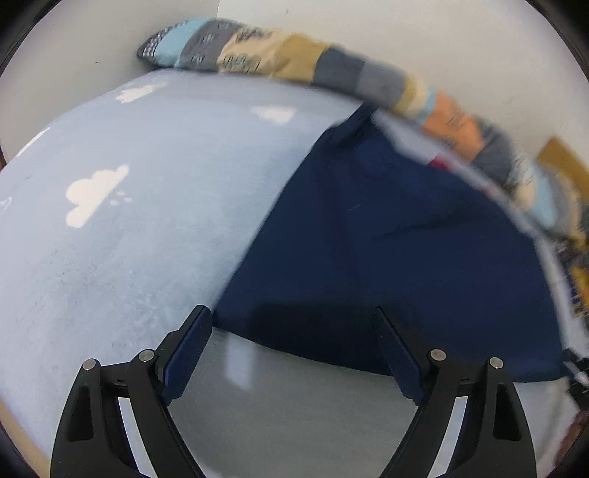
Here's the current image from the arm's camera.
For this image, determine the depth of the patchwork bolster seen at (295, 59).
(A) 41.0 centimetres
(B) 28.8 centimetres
(A) 41.0 centimetres
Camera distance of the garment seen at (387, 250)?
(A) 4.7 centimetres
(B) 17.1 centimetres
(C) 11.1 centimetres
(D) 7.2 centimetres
(B) 17.1 centimetres
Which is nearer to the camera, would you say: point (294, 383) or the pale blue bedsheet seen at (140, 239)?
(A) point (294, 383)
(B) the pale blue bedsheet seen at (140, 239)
(A) point (294, 383)
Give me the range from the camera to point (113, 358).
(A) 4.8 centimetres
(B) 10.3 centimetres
(B) 10.3 centimetres
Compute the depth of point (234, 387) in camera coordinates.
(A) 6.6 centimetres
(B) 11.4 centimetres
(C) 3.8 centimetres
(B) 11.4 centimetres
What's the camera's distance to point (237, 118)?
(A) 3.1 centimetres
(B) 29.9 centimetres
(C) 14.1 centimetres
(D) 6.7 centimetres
(B) 29.9 centimetres
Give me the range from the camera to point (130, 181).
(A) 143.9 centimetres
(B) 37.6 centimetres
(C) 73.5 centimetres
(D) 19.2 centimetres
(D) 19.2 centimetres
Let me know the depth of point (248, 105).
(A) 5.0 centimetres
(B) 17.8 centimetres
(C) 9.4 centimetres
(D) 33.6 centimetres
(D) 33.6 centimetres
